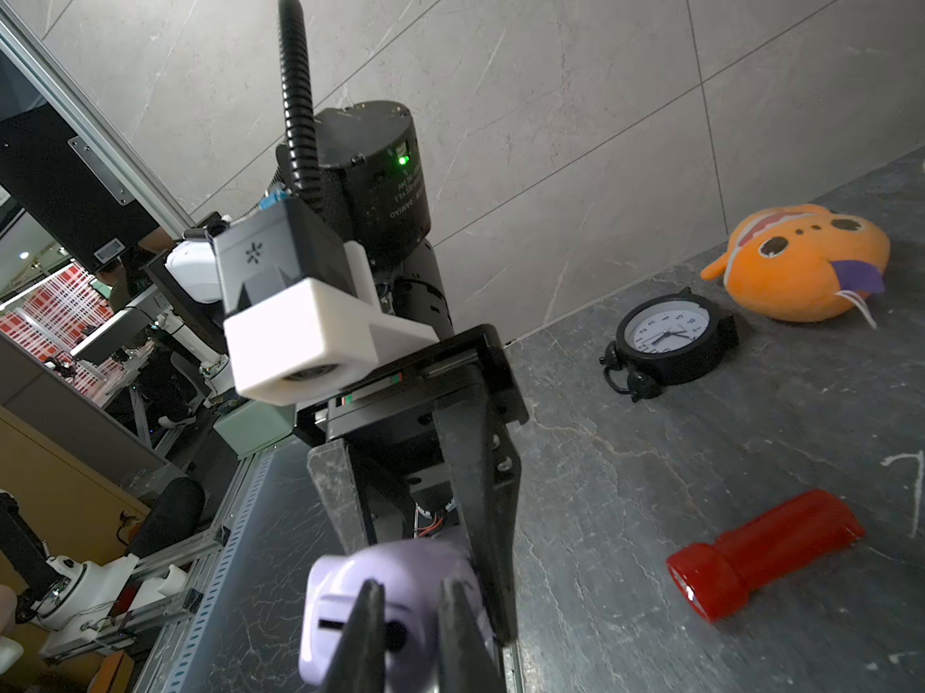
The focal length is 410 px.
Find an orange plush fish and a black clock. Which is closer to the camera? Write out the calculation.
Orange plush fish: pixel (801, 264), depth ≈ 37.2 cm
Black clock: pixel (676, 335), depth ≈ 45.8 cm
Comparison: 37.2 < 45.8
Closer to the camera: orange plush fish
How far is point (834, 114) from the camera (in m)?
0.543
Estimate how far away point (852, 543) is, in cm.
28.6
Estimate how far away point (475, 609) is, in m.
0.114
